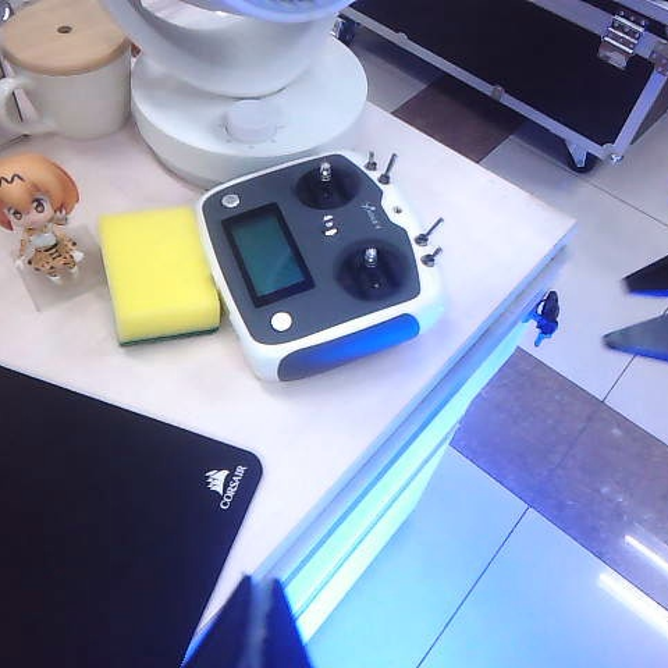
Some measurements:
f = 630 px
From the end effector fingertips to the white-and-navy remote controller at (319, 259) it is thirty-six centimetres.
